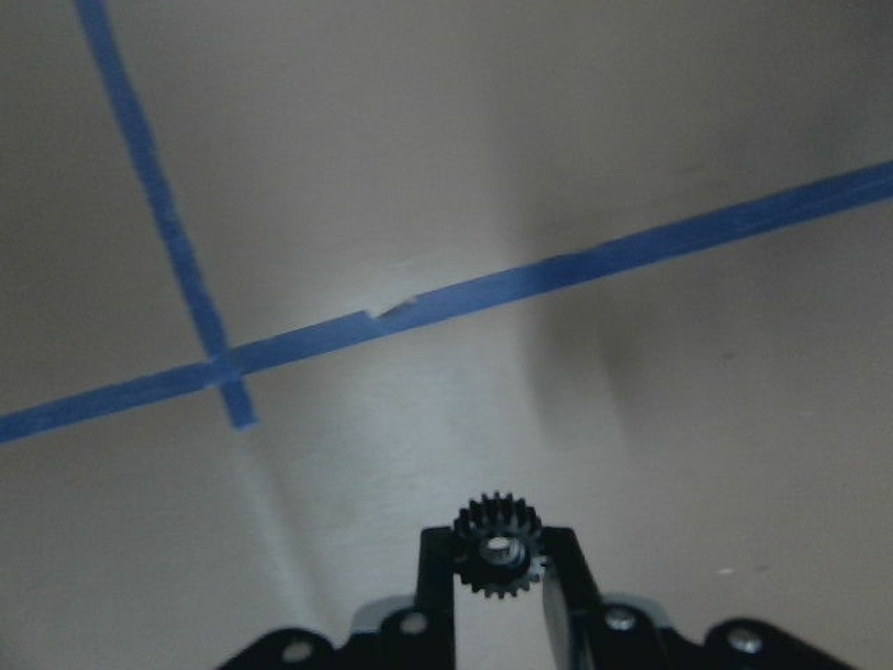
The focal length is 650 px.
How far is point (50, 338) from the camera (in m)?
0.227
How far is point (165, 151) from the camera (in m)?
0.208
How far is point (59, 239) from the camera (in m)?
0.219
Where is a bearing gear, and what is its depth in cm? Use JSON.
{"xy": [497, 531], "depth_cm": 14.7}
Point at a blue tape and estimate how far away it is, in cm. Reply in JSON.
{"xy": [126, 97], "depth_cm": 20.6}
